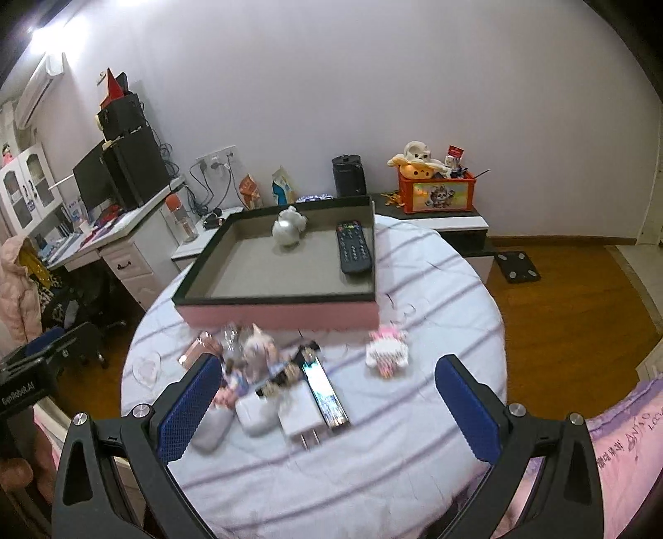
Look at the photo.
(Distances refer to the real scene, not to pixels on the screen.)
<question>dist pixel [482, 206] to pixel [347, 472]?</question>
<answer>147 centimeters.</answer>
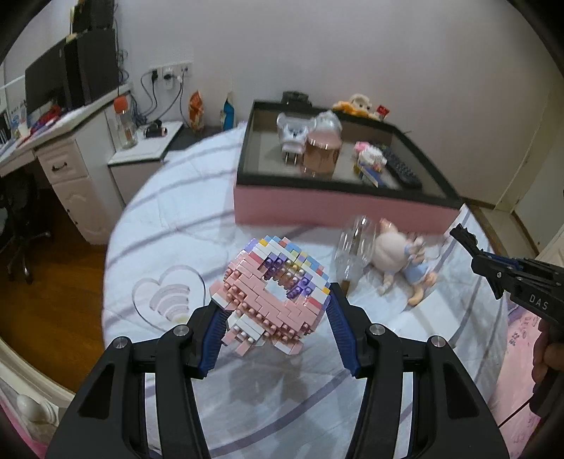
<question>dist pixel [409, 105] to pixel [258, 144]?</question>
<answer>129 centimeters.</answer>
